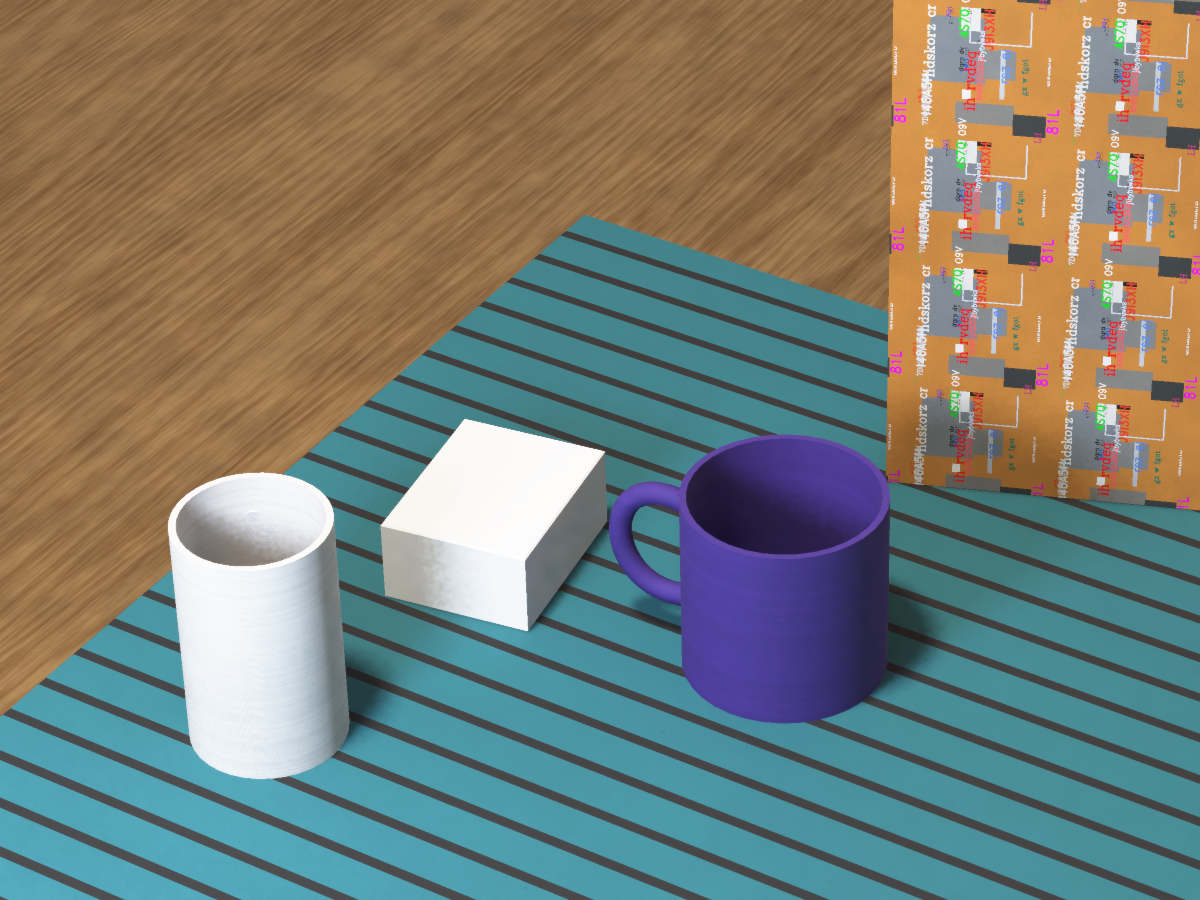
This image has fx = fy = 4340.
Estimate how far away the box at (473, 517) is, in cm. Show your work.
True size: about 8.8 cm
Endpoints: (400, 500), (587, 546)
Size in pixels = sqrt((587 - 400)^2 + (546 - 500)^2) = 193 px
Depth = focal length * true size / size in pixels = 4340 * 8.8 / 193 = 197.9 cm
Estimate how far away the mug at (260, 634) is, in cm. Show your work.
True size: about 12.7 cm
Endpoints: (246, 473), (274, 777)
Size in pixels = sqrt((274 - 246)^2 + (777 - 473)^2) = 305 px
Depth = focal length * true size / size in pixels = 4340 * 12.7 / 305 = 180.7 cm
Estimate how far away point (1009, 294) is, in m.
1.890
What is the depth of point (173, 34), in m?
4.085
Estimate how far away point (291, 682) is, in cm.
177.7
